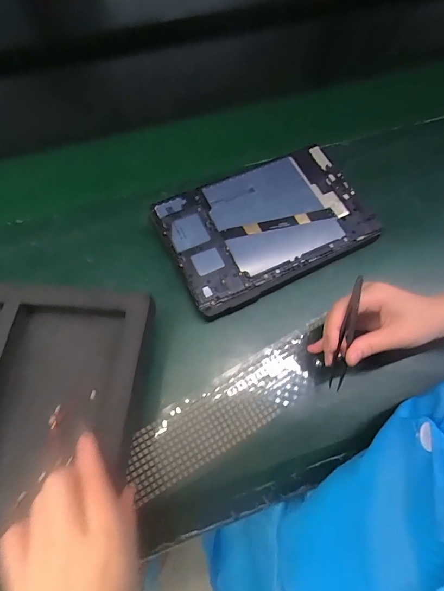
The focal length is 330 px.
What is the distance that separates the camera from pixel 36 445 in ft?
0.887

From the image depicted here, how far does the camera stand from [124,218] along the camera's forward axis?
0.410 m

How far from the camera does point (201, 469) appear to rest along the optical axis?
0.311m

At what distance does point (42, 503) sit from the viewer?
0.210m

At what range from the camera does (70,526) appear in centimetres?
19.8

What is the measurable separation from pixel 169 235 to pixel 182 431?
0.213 m

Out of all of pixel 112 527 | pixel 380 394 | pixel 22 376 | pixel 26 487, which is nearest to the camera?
pixel 112 527

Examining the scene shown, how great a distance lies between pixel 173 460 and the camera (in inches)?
12.32

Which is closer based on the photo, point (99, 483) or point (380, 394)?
point (99, 483)

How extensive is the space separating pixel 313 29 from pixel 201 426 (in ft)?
2.236

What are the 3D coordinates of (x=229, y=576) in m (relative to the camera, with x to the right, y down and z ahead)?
(0.008, 0.310, 0.362)

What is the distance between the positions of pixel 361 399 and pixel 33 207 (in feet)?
1.475

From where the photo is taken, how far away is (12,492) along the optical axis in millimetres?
254

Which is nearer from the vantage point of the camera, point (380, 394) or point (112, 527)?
point (112, 527)

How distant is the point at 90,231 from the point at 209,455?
0.291 m

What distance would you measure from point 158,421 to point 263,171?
1.046 ft

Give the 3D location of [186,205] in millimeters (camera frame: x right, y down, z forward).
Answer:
(-42, -109, 397)

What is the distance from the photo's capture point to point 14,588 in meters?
0.190

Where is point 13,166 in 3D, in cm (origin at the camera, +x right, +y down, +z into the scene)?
(-28.6, -17.8, 45.1)

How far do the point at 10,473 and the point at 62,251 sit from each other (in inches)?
9.46

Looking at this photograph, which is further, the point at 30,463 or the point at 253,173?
the point at 253,173

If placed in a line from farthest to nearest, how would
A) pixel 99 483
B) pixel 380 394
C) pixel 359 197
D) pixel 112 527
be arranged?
pixel 359 197 > pixel 380 394 > pixel 99 483 > pixel 112 527

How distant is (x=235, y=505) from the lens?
0.304m
